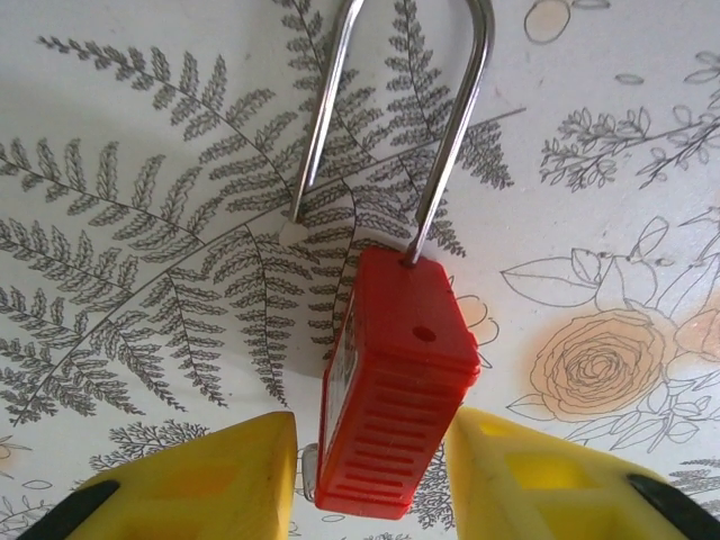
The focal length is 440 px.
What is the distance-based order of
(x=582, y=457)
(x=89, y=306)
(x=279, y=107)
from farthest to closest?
(x=89, y=306)
(x=279, y=107)
(x=582, y=457)

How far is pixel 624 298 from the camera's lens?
11.2 centimetres

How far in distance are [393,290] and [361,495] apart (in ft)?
0.15

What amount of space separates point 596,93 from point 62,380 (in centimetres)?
15.4

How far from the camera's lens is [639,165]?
96 mm

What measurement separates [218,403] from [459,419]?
76 millimetres

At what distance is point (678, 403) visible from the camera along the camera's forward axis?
0.13m

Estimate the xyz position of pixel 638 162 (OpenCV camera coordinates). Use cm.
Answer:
(6.1, -2.4, 9.6)

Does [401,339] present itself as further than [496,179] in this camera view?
No

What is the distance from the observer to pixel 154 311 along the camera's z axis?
11.3 cm

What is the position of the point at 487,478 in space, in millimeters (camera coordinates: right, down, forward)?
(18, 31, 64)

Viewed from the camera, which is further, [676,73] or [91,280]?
[91,280]

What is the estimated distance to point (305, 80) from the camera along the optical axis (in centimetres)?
8.8

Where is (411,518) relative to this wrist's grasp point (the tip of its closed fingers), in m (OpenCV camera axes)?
(0.015, 0.054, 0.061)

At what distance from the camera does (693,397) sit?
129 millimetres

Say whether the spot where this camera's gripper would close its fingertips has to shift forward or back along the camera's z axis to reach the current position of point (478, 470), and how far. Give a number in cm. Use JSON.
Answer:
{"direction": "back", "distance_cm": 2.5}

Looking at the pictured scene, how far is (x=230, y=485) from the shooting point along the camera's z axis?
0.215 ft

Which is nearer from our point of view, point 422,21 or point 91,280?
point 422,21

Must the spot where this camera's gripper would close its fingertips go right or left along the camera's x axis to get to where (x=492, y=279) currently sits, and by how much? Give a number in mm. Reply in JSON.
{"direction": "right", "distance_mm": 30}

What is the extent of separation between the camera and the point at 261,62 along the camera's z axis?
86mm

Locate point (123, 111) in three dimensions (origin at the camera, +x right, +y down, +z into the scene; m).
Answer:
(-0.050, -0.033, 0.090)

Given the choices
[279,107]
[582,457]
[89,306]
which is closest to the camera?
[582,457]

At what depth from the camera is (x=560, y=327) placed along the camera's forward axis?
116 millimetres

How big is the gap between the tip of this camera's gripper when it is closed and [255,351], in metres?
0.04

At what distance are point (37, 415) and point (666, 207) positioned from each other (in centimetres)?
18.1

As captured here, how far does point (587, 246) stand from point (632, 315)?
2.6 centimetres

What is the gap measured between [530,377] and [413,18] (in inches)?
3.80
